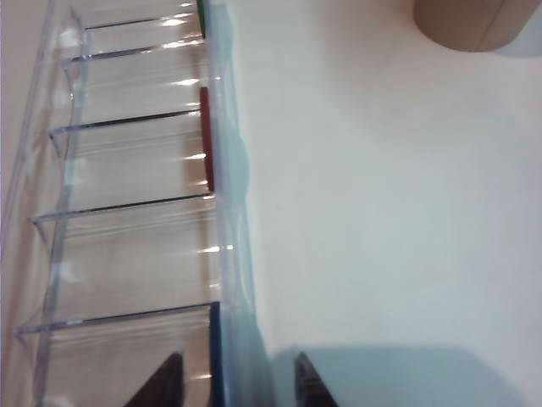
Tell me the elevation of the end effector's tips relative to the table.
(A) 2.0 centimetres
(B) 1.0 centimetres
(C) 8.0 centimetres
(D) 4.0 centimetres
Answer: (D) 4.0 centimetres
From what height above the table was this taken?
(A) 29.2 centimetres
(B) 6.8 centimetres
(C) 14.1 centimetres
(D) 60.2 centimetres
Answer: (C) 14.1 centimetres
